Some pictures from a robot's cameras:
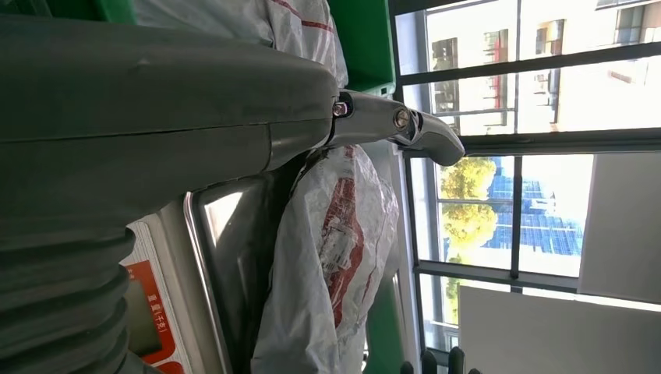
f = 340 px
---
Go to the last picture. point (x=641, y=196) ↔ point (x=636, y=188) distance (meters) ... 0.062
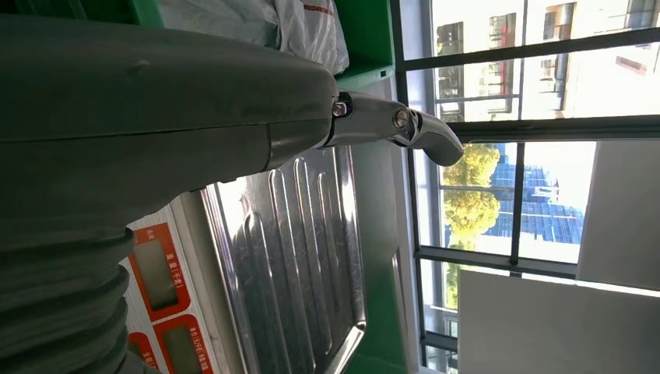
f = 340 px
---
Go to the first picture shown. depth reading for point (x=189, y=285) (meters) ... 0.209
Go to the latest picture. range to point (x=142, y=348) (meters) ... 0.226
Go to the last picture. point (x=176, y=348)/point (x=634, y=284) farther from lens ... point (x=634, y=284)
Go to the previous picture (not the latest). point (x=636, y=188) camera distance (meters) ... 2.277
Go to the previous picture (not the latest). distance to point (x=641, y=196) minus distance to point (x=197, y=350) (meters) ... 2.055
